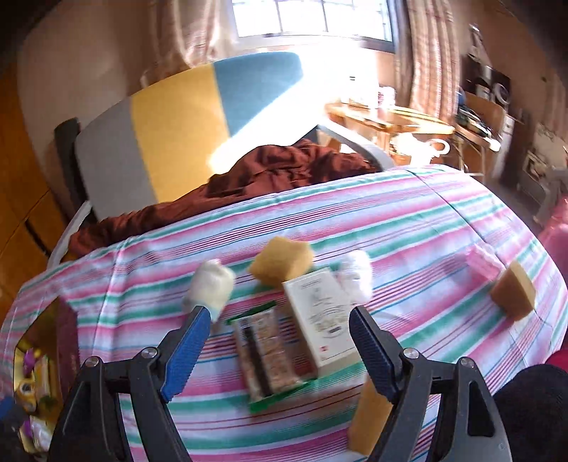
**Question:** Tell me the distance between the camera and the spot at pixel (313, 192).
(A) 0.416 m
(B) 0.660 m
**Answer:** A

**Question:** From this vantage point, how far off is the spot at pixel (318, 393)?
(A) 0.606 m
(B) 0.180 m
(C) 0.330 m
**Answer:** B

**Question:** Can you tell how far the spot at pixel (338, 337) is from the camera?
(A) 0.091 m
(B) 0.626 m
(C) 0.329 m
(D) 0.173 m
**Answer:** D

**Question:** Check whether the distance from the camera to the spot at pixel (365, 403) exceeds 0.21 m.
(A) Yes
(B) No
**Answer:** B

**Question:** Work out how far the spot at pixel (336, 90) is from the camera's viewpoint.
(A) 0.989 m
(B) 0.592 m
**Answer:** A

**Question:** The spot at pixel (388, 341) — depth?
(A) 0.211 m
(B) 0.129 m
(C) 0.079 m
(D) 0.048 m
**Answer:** C

